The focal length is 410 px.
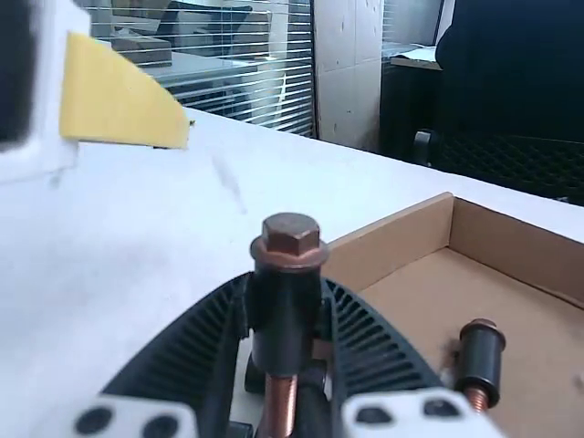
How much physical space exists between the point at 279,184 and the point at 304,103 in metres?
0.77

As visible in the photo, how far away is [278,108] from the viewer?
1.11 meters

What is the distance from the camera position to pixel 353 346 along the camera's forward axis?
0.313 ft

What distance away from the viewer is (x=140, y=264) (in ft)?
0.87

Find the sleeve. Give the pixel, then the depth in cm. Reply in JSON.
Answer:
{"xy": [285, 315], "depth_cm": 11.4}

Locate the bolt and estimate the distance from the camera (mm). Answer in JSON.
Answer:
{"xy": [290, 241], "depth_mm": 108}

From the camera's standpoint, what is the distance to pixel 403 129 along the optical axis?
1.50 m

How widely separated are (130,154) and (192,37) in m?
0.84

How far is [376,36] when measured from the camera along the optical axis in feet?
3.99

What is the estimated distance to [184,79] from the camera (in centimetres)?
86.3

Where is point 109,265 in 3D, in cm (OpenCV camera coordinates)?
(-12.1, 2.9, 26.0)

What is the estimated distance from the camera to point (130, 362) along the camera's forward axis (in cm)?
8.8

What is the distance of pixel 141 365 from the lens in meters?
0.09

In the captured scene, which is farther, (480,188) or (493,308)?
(480,188)

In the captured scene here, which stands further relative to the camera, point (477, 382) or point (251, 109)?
point (251, 109)

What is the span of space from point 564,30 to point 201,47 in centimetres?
88.9

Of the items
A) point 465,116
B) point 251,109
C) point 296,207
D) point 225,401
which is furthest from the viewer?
point 251,109

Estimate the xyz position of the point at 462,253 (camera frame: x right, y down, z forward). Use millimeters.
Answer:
(111, 24, 286)

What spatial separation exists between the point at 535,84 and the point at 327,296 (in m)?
0.68
